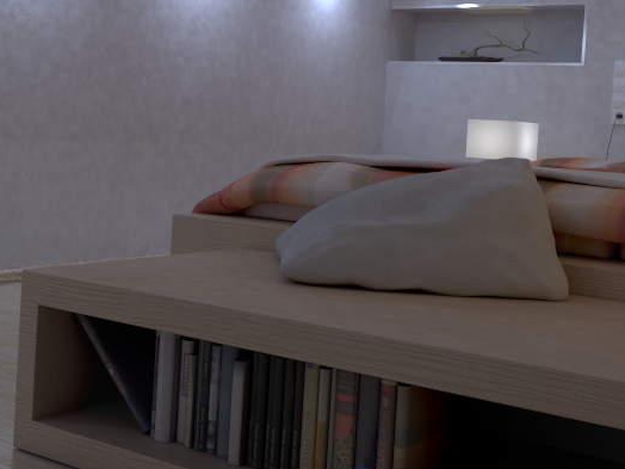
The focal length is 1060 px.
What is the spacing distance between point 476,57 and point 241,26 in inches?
56.5

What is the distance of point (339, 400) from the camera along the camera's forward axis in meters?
1.53

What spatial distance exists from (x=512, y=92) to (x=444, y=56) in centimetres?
45

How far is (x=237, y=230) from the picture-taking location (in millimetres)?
2318

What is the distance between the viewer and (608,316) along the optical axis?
170 cm

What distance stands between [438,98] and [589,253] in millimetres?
3404

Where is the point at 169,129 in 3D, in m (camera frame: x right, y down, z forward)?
(-0.56, -0.41, 4.10)

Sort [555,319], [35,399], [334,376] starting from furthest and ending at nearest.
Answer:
[35,399], [555,319], [334,376]

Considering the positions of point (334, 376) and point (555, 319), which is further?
point (555, 319)

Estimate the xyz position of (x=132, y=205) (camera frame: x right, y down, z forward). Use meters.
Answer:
(-0.68, -0.11, 3.97)

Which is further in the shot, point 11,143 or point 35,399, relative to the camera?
point 11,143

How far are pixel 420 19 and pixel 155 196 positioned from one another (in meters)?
2.28

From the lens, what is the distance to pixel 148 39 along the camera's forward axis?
3.94 meters

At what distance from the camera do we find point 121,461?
166 centimetres

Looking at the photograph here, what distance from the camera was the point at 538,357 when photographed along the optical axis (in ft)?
4.40

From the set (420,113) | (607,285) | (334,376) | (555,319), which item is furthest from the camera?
(420,113)

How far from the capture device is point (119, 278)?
1.74 metres

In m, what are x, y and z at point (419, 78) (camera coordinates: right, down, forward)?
(0.54, -0.80, 5.42)

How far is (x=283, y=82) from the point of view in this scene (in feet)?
15.5

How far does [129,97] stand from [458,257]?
7.69 feet

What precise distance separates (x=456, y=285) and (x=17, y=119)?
2.10 metres

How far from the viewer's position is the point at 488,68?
522cm
